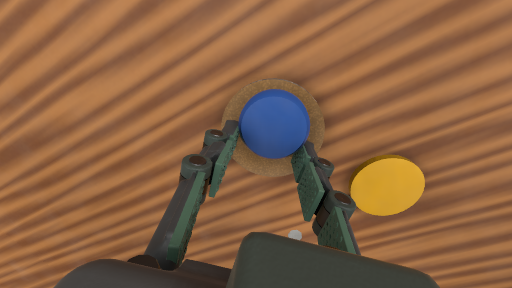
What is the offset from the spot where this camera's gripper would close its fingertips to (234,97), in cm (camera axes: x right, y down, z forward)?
(-2.8, -5.1, 2.7)

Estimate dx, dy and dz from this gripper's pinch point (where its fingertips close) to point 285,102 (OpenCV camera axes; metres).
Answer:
(0.013, -0.037, -0.016)

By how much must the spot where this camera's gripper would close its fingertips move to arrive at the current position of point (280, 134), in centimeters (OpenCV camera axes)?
(1.0, -1.5, -0.8)

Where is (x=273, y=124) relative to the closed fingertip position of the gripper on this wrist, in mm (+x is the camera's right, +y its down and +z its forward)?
(5, -22, -10)

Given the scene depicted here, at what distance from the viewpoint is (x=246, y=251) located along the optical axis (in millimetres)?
29

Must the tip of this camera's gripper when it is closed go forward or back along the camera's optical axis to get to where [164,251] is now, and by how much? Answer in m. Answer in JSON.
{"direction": "back", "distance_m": 0.100}

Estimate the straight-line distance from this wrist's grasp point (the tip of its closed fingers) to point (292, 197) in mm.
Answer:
98

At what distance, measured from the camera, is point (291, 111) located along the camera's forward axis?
6.18 inches

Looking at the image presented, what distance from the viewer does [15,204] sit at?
0.303m

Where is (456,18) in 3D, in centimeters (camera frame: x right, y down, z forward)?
(15.3, -9.6, 16.5)

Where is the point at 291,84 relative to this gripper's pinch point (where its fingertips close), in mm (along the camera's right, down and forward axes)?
(23, -60, 17)

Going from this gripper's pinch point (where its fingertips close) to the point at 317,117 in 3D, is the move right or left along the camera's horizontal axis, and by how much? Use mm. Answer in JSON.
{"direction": "right", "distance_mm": 48}

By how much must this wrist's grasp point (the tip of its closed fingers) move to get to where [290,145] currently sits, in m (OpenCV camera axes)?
(0.018, -0.006, -0.004)

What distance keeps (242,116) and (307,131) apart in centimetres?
5.1

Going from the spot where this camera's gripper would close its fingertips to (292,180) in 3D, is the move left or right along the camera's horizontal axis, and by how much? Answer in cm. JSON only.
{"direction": "right", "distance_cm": 3.2}

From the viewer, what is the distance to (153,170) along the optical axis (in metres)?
0.253

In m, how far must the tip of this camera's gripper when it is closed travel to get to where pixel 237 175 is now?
0.082

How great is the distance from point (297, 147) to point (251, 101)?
50mm

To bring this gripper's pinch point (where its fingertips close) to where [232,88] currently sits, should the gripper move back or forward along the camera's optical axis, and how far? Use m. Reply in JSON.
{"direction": "forward", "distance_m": 0.033}

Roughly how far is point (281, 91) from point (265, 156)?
5.3 cm
